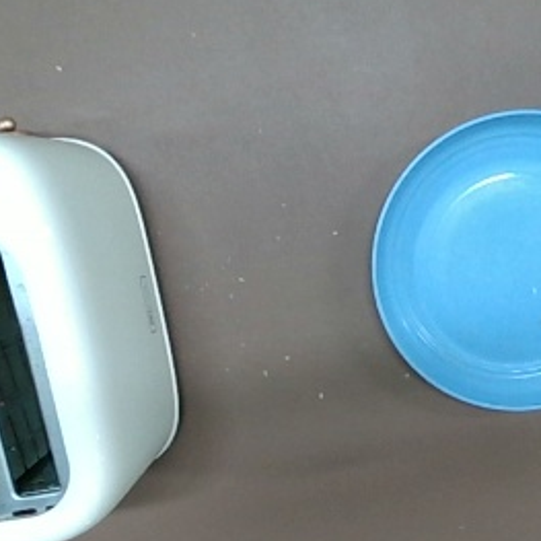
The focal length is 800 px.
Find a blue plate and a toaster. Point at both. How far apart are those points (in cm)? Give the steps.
Blue plate: at (521, 243), depth ≈ 54.1 cm
Toaster: at (13, 231), depth ≈ 39.4 cm
Offset across the image ≈ 28.6 cm
Depth offset = 54.1 - 39.4 = 14.7 cm
Total distance = √(offset across the image² + depth offset²) = √(28.6² + 14.7²) = 32.2 cm
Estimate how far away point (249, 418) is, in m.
0.57
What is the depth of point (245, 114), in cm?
53.4
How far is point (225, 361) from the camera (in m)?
0.57
